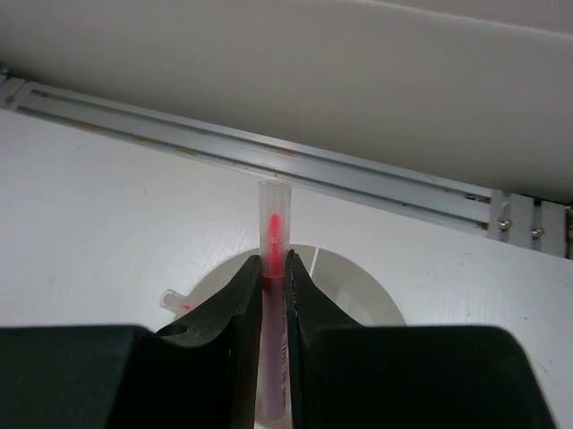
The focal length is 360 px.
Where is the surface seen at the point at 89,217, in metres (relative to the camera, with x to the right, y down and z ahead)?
(-0.200, 0.000, 0.354)

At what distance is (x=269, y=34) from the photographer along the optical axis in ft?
0.996

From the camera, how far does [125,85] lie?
0.428 meters

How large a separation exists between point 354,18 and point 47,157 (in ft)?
1.150

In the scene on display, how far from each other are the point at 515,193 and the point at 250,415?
0.379 metres

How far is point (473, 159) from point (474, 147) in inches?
0.70

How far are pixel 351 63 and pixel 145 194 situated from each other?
0.773ft

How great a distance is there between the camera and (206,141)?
410mm

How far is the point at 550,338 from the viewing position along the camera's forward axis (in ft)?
0.921

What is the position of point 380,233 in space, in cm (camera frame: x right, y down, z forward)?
(8.6, 1.5, 32.8)

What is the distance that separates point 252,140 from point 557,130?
291 mm

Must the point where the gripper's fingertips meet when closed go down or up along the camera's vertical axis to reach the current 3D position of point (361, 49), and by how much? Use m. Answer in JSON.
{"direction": "up", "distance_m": 0.157}

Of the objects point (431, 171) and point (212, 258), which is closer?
point (212, 258)

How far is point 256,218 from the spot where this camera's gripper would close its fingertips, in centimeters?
19.6

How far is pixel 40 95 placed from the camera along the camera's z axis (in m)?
0.455

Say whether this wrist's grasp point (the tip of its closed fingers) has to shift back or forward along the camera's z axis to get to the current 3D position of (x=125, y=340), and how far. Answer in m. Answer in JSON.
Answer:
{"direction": "back", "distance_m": 0.116}

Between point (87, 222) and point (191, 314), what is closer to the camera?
point (191, 314)

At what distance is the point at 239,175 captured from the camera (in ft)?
1.197

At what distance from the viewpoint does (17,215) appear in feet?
1.180

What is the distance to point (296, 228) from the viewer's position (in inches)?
13.22

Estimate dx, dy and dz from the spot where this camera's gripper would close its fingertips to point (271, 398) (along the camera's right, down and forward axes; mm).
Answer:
(-2, 60, 5)

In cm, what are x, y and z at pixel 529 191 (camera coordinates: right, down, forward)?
(25.2, -2.7, 36.6)

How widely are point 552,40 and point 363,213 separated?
0.187 meters

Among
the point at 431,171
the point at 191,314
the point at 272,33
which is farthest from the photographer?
the point at 431,171

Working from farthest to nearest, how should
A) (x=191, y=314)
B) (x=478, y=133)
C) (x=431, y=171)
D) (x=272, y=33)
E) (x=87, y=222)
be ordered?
(x=431, y=171) → (x=87, y=222) → (x=478, y=133) → (x=272, y=33) → (x=191, y=314)

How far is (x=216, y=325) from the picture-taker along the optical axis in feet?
0.255

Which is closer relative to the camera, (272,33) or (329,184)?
(272,33)
